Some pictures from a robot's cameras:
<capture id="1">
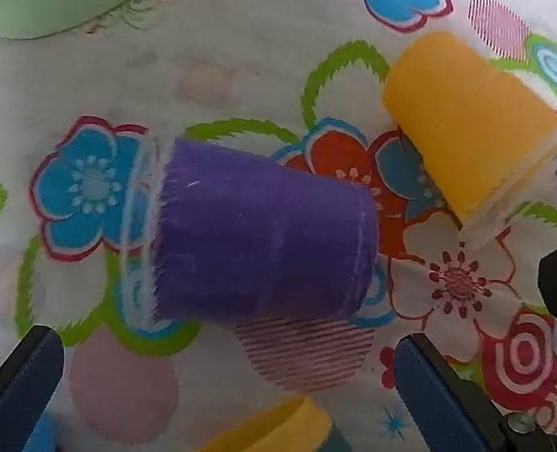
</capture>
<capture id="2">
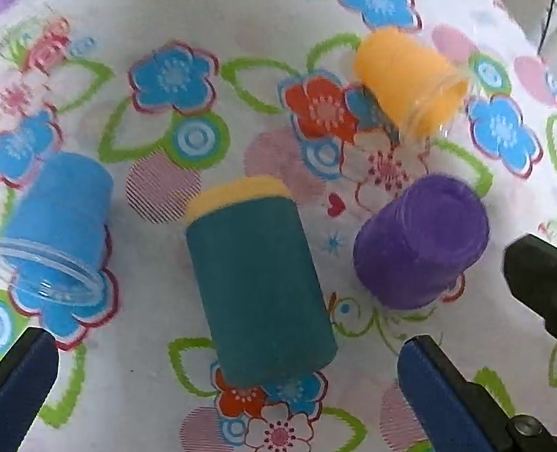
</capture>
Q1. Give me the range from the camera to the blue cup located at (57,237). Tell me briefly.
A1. I'd estimate 198 mm.

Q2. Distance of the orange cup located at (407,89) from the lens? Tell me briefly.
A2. Maybe 257 mm.

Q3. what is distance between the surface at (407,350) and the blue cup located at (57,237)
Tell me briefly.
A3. It's about 181 mm.

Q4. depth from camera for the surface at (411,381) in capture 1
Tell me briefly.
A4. Looks like 106 mm.

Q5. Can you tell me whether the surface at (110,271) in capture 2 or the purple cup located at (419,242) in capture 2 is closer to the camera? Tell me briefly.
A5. Going with the purple cup located at (419,242) in capture 2.

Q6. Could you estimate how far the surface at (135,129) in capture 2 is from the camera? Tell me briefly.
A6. Maybe 291 mm.

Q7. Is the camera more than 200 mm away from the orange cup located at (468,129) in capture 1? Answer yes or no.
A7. No.

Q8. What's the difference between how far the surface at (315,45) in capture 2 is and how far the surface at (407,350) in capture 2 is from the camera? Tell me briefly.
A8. That's about 222 mm.

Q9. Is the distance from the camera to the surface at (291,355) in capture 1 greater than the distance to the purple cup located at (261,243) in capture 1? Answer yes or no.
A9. Yes.

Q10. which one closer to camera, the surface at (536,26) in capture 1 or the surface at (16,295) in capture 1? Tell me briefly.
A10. Should be the surface at (16,295) in capture 1.

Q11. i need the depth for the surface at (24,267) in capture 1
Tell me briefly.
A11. Maybe 178 mm.

